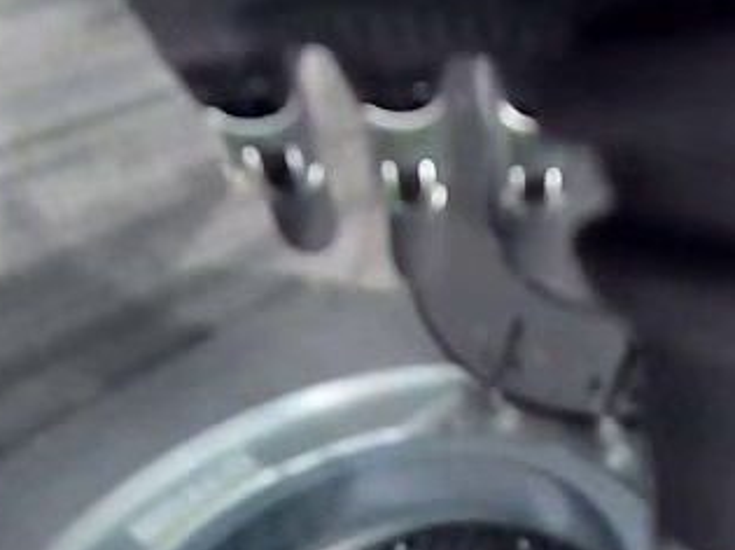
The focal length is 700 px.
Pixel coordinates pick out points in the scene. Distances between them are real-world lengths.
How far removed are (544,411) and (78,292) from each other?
0.417 metres

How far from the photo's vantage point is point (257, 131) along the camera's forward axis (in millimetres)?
145

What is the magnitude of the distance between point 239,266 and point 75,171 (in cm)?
15.5

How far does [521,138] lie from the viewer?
0.429 ft

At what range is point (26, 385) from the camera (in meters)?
0.641

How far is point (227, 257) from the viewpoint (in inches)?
28.68

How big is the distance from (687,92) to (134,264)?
661mm

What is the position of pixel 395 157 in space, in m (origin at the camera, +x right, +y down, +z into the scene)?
(0.006, -0.023, 0.146)

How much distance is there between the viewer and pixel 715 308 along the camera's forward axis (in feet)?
0.197

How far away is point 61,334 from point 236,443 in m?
0.226

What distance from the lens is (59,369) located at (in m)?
0.653

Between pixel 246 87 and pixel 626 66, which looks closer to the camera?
pixel 626 66

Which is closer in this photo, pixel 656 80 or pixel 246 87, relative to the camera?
pixel 656 80

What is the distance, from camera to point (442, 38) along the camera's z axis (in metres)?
0.087

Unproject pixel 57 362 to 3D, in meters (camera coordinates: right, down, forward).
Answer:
(-0.256, 0.078, 0.653)

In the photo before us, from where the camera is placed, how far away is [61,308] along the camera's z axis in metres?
0.650

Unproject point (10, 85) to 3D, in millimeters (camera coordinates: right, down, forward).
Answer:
(-255, -132, 617)

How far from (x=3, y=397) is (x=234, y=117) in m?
0.573

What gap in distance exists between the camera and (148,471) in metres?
0.512
